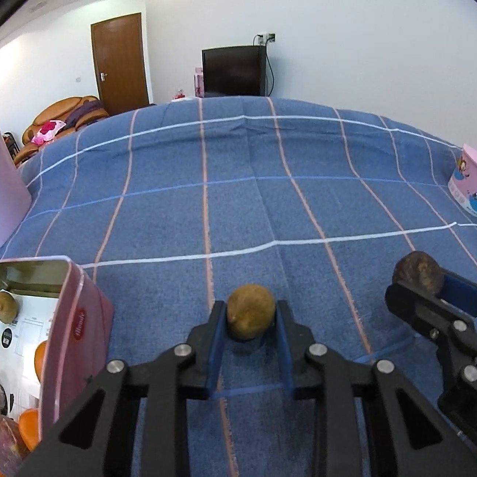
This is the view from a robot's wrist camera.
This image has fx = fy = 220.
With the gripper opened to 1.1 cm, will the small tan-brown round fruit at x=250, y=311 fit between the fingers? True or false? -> false
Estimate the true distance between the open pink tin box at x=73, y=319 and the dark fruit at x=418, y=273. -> My estimate is 18.1 cm.
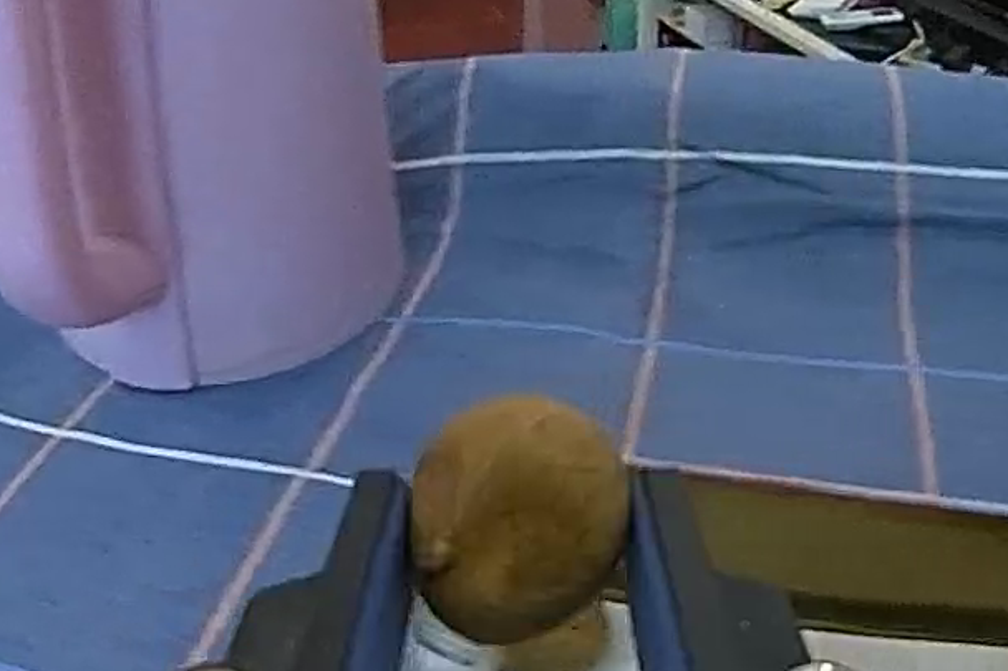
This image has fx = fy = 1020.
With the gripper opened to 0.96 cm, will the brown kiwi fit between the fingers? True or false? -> false
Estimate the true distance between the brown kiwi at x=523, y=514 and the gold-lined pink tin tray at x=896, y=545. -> My estimate is 13.9 cm.
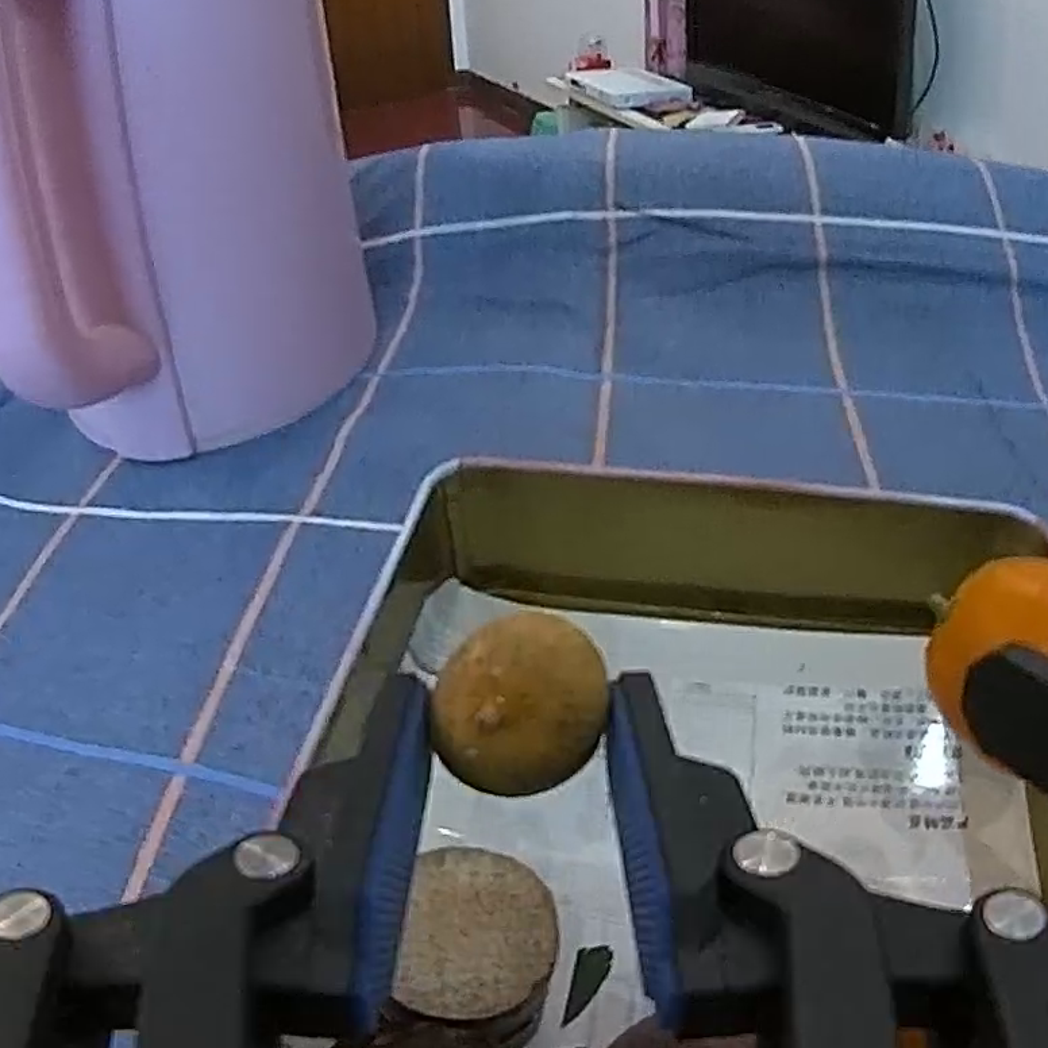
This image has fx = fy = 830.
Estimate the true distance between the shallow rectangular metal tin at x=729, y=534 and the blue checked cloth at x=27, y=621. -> My estimate is 20.4 cm.
